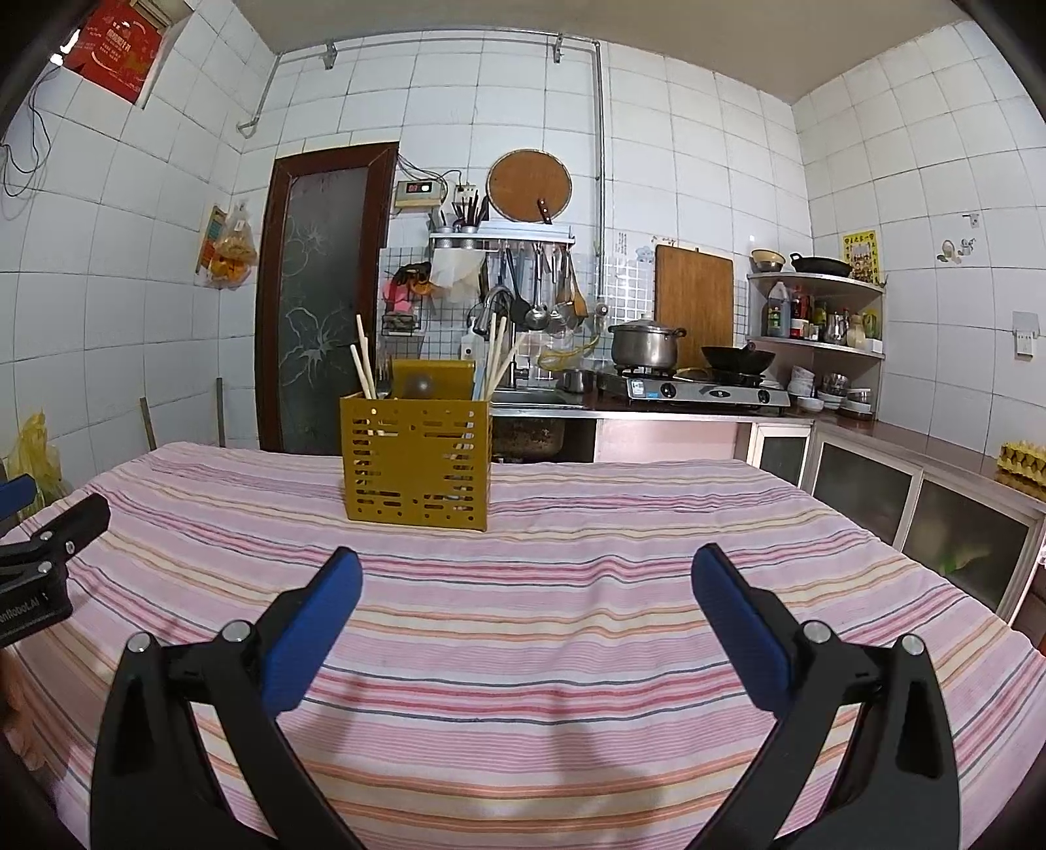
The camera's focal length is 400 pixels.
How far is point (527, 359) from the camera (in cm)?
162.7
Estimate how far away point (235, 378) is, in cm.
156.2
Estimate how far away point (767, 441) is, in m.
1.260
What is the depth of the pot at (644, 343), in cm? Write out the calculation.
Actual size ≈ 16.9 cm
Edge pixels: (645, 368), (648, 319)
Size in the image = sqrt((648 - 645)^2 + (368 - 319)^2) = 49 px
Depth = focal length * actual size / size in the image = 400 * 16.9 / 49 = 138.0 cm
